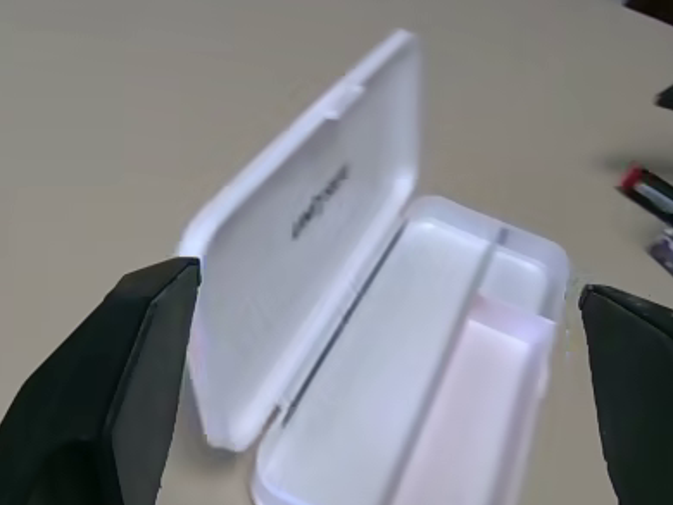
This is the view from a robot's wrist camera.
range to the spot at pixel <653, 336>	9.5 centimeters.
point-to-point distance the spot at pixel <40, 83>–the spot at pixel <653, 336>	38.9 centimeters.
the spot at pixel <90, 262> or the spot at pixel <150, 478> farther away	The spot at pixel <90, 262>.
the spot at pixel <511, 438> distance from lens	24.7 centimeters.
